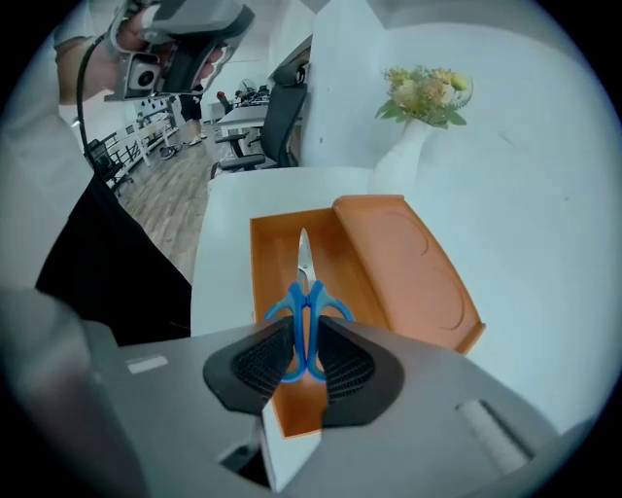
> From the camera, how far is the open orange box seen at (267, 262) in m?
It's about 0.220 m away.
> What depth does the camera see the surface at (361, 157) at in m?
Close to 0.644 m.
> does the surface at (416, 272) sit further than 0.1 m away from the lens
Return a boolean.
True
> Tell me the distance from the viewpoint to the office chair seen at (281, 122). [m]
I'd say 0.738 m.
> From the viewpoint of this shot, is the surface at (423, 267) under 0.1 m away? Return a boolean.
False
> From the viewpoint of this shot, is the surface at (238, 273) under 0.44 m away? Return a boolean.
True
